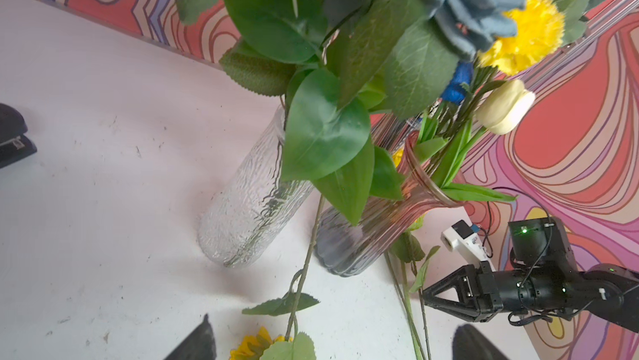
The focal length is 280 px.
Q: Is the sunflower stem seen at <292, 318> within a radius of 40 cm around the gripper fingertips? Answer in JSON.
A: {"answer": true}
